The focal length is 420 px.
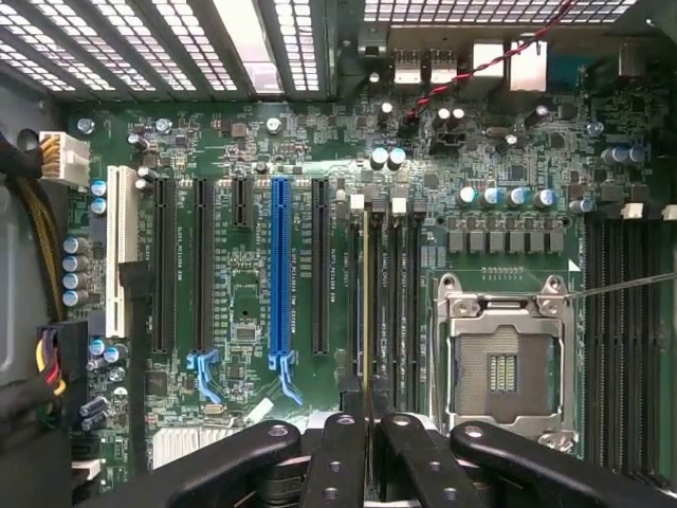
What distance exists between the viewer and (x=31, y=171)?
17.7 centimetres

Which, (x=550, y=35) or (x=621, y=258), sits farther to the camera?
(x=621, y=258)

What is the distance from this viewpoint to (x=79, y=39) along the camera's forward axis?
0.16 meters

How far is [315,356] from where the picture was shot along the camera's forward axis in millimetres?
219

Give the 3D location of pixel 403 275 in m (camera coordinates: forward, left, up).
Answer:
(0.218, -0.035, -0.009)

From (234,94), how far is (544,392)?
224mm

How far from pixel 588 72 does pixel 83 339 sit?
0.30m

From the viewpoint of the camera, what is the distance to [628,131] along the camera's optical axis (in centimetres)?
22.2

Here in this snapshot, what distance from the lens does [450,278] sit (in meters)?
0.22

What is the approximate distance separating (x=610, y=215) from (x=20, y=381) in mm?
271

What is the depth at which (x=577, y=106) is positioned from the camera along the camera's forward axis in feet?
0.73

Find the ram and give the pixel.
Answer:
(367, 308)

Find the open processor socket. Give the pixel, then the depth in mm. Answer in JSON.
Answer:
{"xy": [502, 365], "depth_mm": 217}

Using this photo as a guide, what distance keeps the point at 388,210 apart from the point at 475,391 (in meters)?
0.10

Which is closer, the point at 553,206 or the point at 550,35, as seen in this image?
the point at 550,35

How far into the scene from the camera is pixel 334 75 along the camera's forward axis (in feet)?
0.64

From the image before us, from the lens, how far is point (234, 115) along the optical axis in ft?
0.73

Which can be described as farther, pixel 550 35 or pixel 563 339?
pixel 563 339

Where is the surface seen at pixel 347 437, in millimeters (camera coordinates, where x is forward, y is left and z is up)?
(99, -2, -42)
